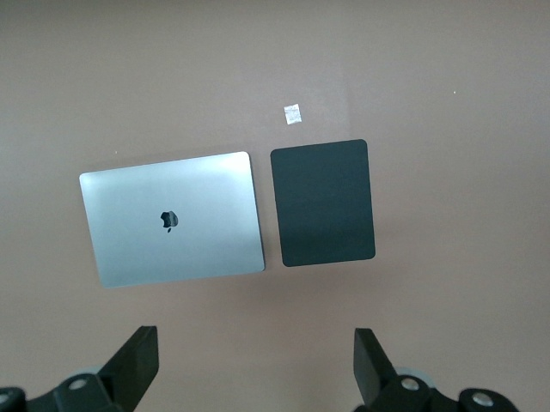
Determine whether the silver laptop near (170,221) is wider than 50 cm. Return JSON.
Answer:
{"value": false}
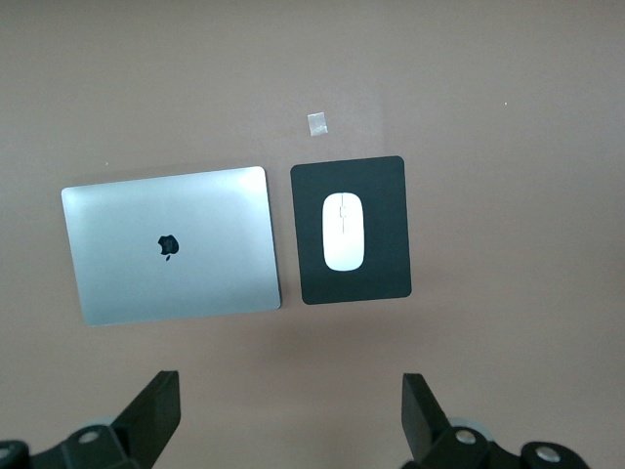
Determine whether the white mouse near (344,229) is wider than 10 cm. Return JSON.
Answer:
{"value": false}
